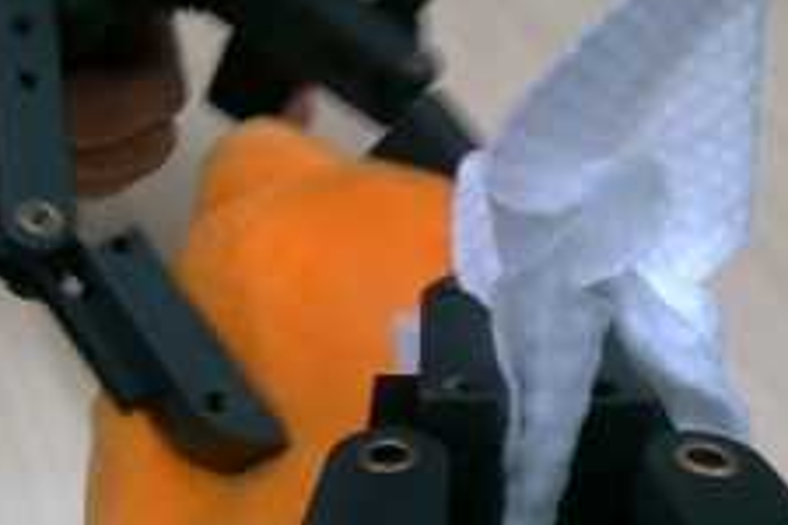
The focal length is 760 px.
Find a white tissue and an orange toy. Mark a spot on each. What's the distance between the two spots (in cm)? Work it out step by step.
White tissue: at (604, 187), depth ≈ 9.3 cm
Orange toy: at (309, 257), depth ≈ 11.2 cm
Offset in the image plane ≈ 4.0 cm
Depth offset = 11.2 − 9.3 = 1.9 cm
Total distance = √(offset in the image plane² + depth offset²) = √(4.0² + 1.9²) = 4.4 cm
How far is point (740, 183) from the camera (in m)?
0.096
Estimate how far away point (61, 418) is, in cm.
21.3
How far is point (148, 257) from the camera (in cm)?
11.4
